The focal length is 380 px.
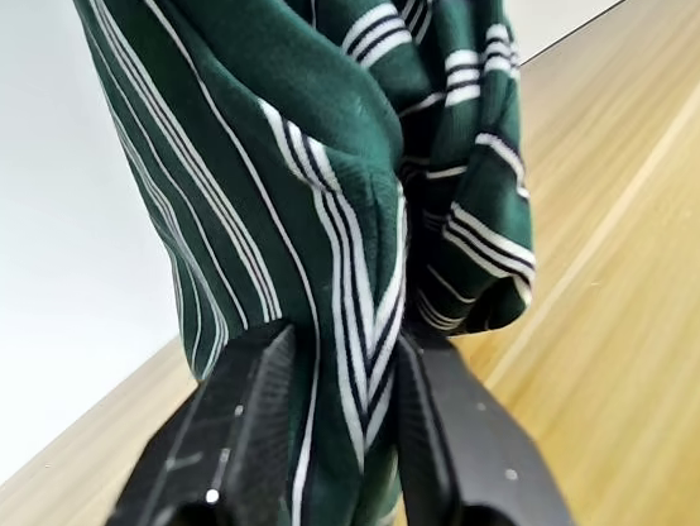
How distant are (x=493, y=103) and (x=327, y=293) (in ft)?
0.163

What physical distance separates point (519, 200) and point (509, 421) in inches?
1.70

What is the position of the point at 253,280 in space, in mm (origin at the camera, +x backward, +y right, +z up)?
(-107, -27, -5)

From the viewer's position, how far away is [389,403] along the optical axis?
0.081 metres

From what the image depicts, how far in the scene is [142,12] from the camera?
0.085m

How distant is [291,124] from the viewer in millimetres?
76

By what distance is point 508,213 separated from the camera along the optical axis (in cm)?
7.9

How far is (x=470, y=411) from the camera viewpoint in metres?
0.061

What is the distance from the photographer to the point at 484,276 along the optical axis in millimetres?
84

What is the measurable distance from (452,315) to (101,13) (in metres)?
0.111

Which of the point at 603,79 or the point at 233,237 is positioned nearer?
the point at 233,237

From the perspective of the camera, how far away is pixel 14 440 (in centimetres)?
51.9

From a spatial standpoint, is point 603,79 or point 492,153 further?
point 603,79

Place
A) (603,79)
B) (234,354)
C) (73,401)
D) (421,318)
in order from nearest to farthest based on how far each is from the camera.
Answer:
(234,354) < (421,318) < (603,79) < (73,401)

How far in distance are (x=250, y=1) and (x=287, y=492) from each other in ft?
0.339

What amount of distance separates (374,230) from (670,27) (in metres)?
0.459

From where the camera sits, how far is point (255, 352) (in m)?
0.070

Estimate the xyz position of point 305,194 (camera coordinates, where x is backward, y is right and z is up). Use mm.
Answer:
(-80, -9, 14)

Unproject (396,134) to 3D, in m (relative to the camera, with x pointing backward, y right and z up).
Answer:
(-0.080, 0.009, 0.026)

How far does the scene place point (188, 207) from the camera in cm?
11.4

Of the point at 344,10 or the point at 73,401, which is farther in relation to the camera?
the point at 73,401

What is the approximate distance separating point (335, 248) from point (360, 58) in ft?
0.128

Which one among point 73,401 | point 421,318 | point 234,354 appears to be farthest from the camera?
point 73,401
